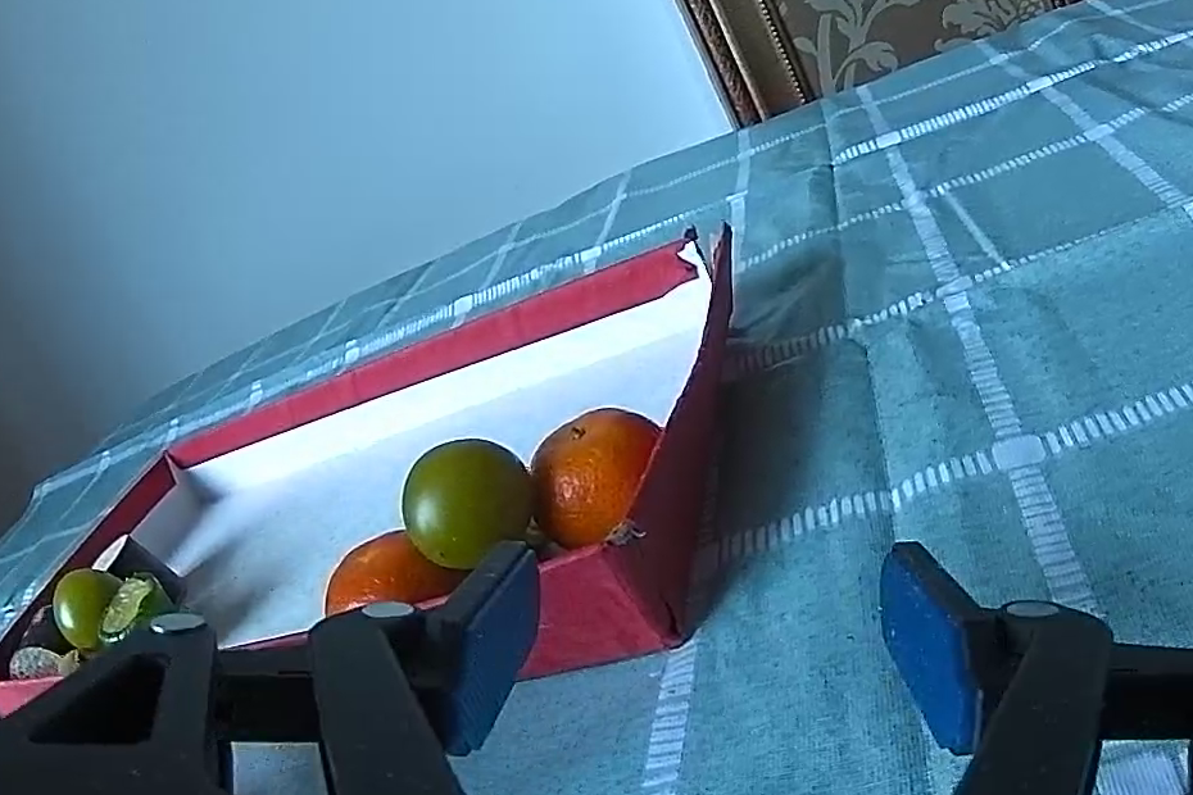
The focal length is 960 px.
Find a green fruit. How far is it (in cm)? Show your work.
Location: (468, 503)
Edges: (407, 534), (527, 467)
Span in the image = √((527 − 407)² + (534 − 467)²) = 137 px
Real span ≈ 3.7 cm
Distance = focal length × real span ÷ span in the image = 960 × 3.7 ÷ 137 = 25.9 cm
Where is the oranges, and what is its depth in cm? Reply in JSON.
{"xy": [594, 476], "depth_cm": 24.8}
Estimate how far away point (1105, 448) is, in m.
0.215
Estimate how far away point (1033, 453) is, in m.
0.226
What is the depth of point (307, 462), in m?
0.423
